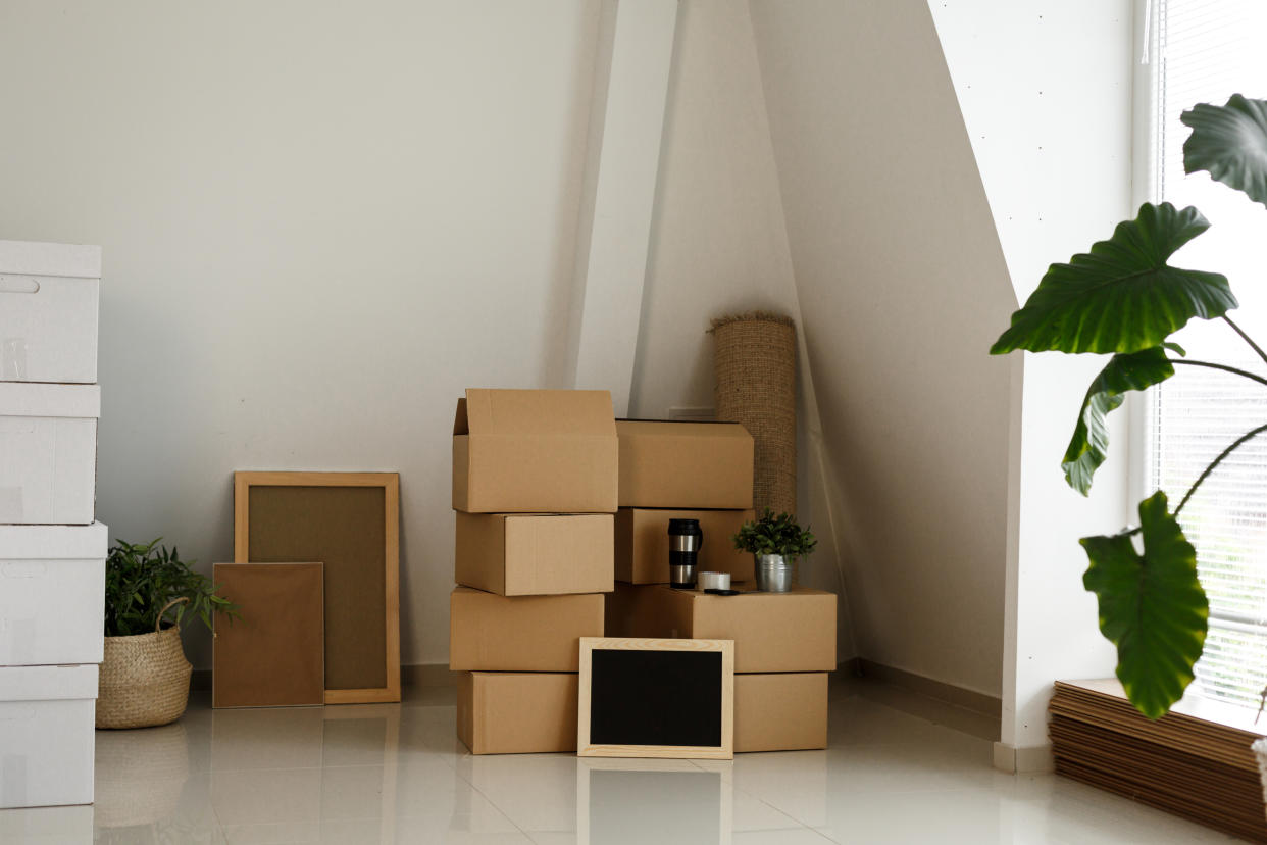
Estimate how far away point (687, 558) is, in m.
3.611
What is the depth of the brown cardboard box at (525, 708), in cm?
336.3
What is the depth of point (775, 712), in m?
3.449
